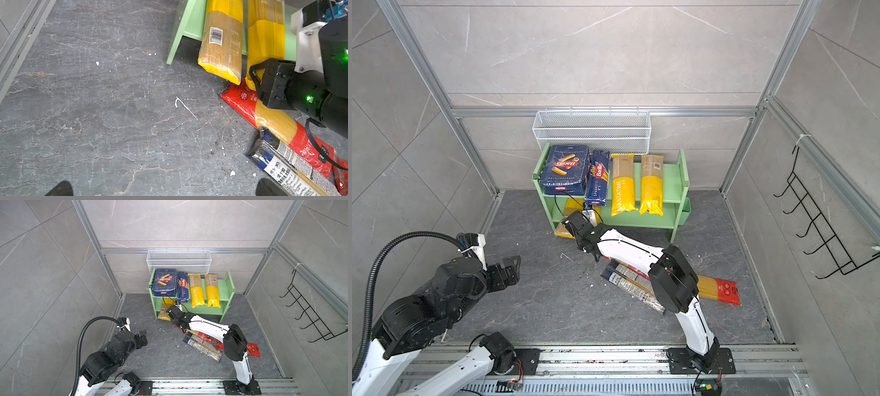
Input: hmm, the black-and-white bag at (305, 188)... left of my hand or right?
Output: right
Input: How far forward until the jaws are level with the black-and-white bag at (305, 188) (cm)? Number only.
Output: 19.6
